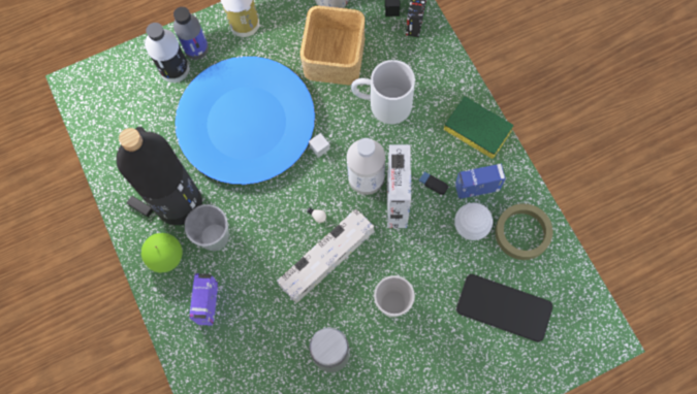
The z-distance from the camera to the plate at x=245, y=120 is 5 feet.
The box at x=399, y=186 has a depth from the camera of 4 feet.
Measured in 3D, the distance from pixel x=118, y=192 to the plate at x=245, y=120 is 1 foot.
